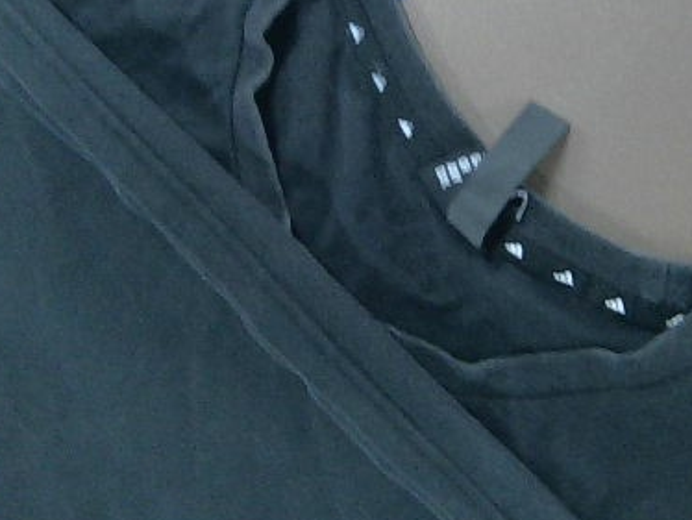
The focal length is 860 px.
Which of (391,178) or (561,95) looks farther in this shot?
(391,178)

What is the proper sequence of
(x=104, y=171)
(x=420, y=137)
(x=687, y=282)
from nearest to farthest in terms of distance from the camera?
(x=687, y=282)
(x=420, y=137)
(x=104, y=171)

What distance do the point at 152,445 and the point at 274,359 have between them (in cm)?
6.4

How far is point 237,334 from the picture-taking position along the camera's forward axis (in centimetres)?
32.6

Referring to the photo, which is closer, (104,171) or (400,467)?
(400,467)

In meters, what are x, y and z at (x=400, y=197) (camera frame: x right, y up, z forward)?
(0.019, 0.022, 0.304)

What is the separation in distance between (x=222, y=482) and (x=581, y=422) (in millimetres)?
136

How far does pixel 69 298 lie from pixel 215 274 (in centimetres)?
6.9

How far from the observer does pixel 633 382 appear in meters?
0.276

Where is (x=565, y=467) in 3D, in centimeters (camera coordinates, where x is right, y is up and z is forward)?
(7.3, -6.9, 28.9)

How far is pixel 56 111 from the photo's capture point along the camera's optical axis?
33.4 cm

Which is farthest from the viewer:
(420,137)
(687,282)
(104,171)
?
(104,171)

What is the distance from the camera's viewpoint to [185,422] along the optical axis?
0.337m

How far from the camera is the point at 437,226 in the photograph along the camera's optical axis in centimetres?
30.0

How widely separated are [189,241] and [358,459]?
10.0 cm

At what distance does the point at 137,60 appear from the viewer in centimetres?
33.4

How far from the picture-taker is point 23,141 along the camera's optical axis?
348mm

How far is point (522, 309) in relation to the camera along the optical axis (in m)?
0.292

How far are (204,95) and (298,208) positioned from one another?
0.187 feet

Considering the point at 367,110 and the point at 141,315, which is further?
the point at 141,315

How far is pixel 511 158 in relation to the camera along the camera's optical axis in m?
0.286

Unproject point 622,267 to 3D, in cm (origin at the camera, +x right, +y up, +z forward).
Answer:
(9.0, -0.2, 27.6)

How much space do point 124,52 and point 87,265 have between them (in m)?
0.085
